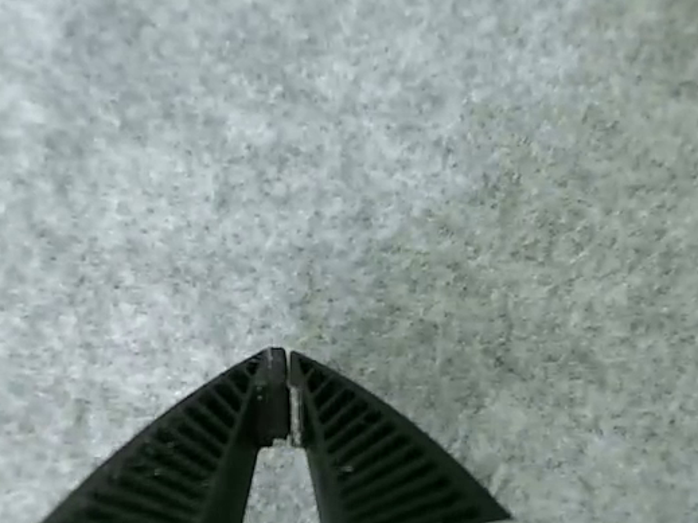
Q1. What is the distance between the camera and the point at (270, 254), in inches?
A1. The camera is 5.1 inches from the point at (270, 254).

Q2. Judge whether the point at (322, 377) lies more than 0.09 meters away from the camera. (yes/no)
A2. Yes

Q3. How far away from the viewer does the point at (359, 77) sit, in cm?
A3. The camera is 12.4 centimeters from the point at (359, 77).

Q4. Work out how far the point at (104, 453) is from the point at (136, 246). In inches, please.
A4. I'd say 2.0 inches.

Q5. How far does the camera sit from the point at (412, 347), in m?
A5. 0.140 meters or so.

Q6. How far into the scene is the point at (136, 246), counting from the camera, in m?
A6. That's 0.127 meters.

